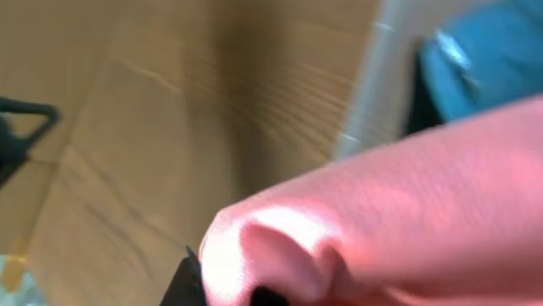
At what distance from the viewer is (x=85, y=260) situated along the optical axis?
73.9 centimetres

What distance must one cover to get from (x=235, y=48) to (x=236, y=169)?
17.0 centimetres

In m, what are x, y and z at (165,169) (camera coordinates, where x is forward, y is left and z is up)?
(0.651, 0.155, -0.024)

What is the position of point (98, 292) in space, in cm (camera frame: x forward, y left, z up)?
(70.0, 27.3, -21.9)

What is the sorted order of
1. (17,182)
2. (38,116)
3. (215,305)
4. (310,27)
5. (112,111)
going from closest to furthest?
1. (215,305)
2. (38,116)
3. (310,27)
4. (112,111)
5. (17,182)

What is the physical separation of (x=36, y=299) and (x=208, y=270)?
1.073 metres

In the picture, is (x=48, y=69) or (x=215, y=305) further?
(x=48, y=69)

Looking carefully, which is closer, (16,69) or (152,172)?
(152,172)

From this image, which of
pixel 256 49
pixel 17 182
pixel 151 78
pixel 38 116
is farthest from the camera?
pixel 17 182

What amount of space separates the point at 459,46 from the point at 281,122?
0.275 metres

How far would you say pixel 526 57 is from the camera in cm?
24.4

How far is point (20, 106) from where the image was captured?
38.9cm

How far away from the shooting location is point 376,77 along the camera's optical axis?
0.315 meters

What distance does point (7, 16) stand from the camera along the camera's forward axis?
2.358 ft

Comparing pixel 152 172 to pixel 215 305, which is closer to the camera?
pixel 215 305

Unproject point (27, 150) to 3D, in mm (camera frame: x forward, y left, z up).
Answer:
(374, 212, 2)

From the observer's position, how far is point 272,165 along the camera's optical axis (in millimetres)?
526

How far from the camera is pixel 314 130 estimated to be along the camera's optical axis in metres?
0.499

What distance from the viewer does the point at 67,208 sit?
814mm

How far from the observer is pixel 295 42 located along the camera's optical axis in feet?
1.776

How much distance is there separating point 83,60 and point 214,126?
0.394 meters

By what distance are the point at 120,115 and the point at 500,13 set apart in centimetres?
63.3

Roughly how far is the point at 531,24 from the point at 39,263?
882mm
